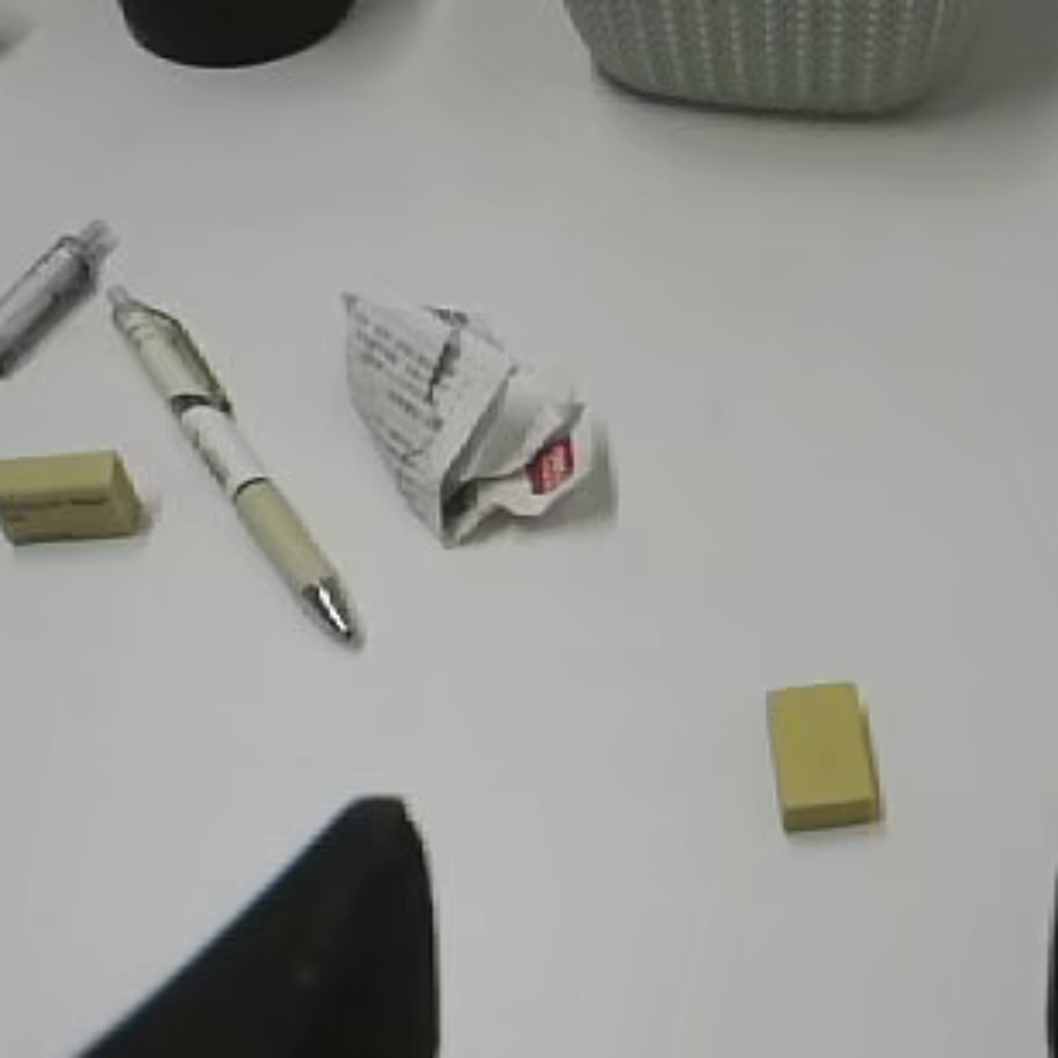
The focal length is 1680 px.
1. What's the camera's distance to the yellow eraser at pixel (815, 726)? Answer in a sentence.
The camera is 38.1 centimeters from the yellow eraser at pixel (815, 726).
2. gripper aperture needed for the yellow eraser at pixel (815, 726)? Tell me briefly.
roughly 2.2 centimeters
3. What's the distance to the silver pen at pixel (60, 279) from the camera position? Tell me briefly.
Maybe 48.2 centimeters.
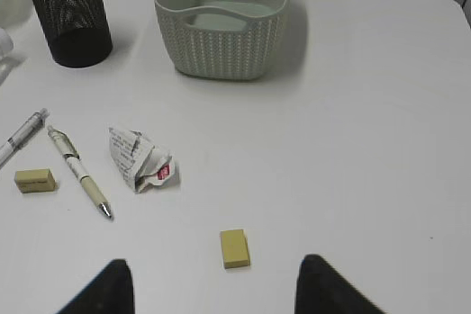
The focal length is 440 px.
4. What's the camera's distance to the yellow eraser at pixel (233, 240)? Answer in a sentence.
The camera is 38.0 centimeters from the yellow eraser at pixel (233, 240).
5. What's the distance to the basket from the camera position? Tell me briefly.
Maybe 47.8 centimeters.
